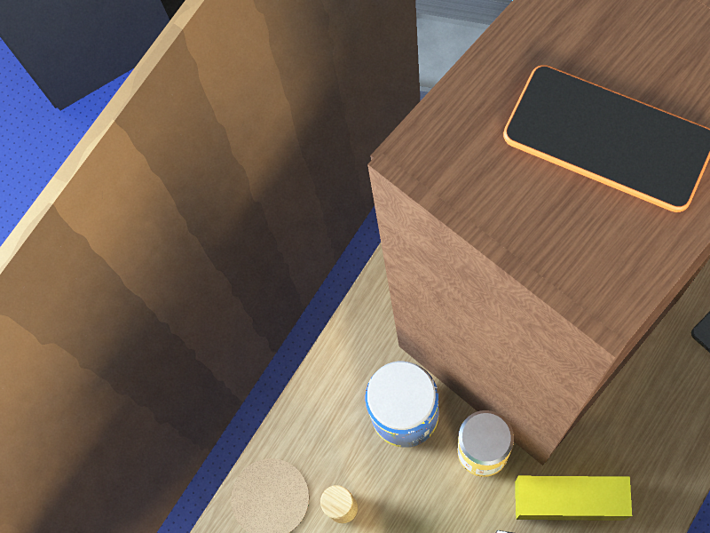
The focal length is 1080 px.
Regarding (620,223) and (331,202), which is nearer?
(620,223)

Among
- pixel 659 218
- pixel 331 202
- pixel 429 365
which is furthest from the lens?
pixel 331 202

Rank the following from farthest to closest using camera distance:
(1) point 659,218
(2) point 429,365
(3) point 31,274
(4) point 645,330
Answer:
(2) point 429,365 > (3) point 31,274 > (4) point 645,330 > (1) point 659,218

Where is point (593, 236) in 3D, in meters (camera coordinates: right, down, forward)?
(0.184, -0.023, 0.838)

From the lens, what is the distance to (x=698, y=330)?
4.696 ft

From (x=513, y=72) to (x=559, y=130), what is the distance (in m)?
0.066

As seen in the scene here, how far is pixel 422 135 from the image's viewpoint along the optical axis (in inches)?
34.44

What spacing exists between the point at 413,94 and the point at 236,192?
728mm

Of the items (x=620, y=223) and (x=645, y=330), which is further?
(x=645, y=330)

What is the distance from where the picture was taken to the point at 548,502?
1.322 metres

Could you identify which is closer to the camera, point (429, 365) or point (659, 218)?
point (659, 218)

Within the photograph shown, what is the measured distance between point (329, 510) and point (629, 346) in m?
0.434

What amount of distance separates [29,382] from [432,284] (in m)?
0.643

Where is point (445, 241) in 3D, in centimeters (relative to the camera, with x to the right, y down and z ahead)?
(7.4, -2.1, 88.5)

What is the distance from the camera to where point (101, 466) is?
5.983ft

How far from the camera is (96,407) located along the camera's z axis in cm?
166.7

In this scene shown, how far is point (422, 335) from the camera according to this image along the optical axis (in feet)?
4.199

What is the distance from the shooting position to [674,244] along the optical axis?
2.726 feet

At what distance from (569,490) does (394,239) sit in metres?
0.491

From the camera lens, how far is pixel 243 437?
2382mm

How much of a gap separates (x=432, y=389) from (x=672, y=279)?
1.709ft

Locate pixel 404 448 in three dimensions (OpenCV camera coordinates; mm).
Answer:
(65, 238, 1423)

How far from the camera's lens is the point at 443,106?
88.1 cm
